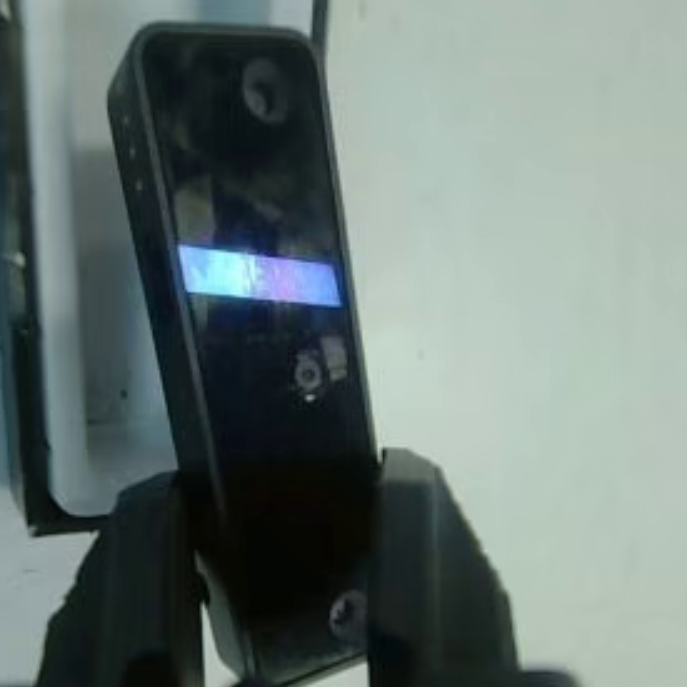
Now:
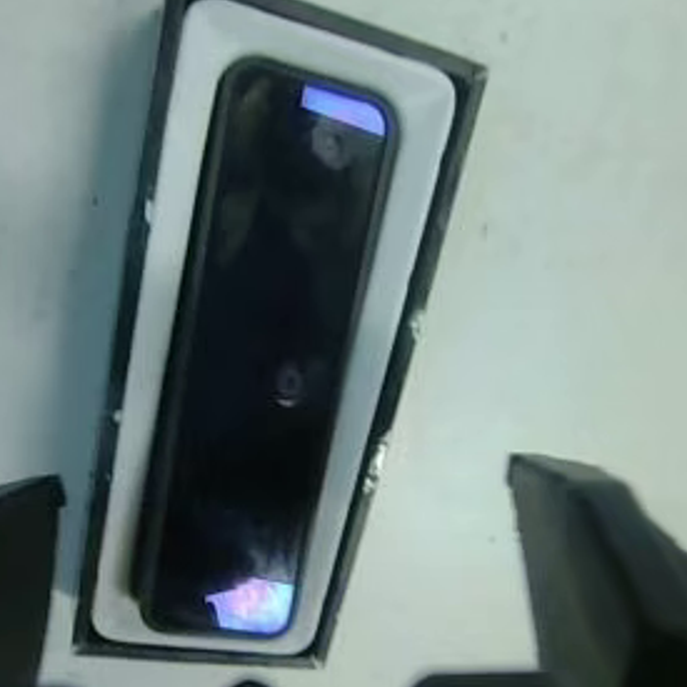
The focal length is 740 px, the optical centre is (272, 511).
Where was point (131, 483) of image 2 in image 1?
[51, 335]
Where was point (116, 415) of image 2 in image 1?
[19, 260]
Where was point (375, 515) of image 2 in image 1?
hidden
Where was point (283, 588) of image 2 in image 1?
hidden
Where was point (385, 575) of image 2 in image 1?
hidden
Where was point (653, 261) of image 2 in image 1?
[531, 23]
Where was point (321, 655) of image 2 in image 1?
hidden
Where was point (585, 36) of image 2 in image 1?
out of view
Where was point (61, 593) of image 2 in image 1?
out of view
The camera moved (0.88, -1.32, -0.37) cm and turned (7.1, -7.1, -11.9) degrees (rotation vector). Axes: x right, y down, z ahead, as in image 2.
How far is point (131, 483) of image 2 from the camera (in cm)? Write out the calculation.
Same point in image 1: (51, 335)
Lens distortion: small
Without the rotation = (51, 335) rotated by (-7.1, 7.1, 11.9) degrees = (181, 402)
Shift in y = 402 - 483 = -81 px
Pixels from centre = 402 - 511 = -109 px
Depth = (focal length × move down - pixels from centre × move ahead) / shift = (740 × (-1.32) - (-109) × (-0.37)) / (-81) = (-976.8 - 40.33) / (-81) = -1017.13 / (-81) = 12.6 cm
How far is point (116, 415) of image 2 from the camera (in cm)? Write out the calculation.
Same point in image 1: (19, 260)
Lens distortion: small
Without the rotation = (19, 260) rotated by (-7.1, 7.1, 11.9) degrees = (168, 330)
Shift in y = 330 - 415 = -85 px
Pixels from centre = 330 - 511 = -181 px
Depth = (focal length × move down - pixels from centre × move ahead) / shift = (740 × (-1.32) - (-181) × (-0.37)) / (-85) = (-976.8 - 66.97) / (-85) = -1043.77 / (-85) = 12.3 cm
